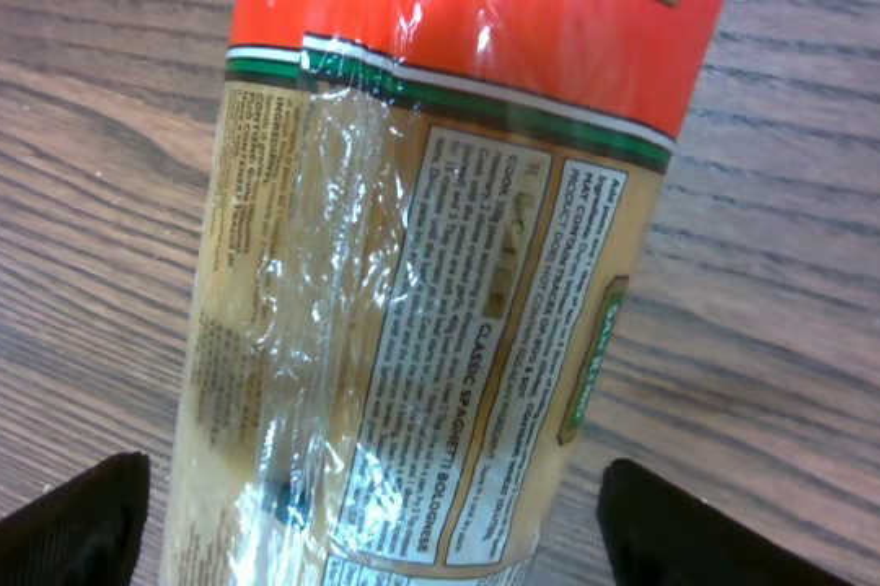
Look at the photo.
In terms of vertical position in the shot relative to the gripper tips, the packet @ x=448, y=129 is further up.
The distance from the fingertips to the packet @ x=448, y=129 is 6.2 centimeters.
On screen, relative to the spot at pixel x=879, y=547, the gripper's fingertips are higher.
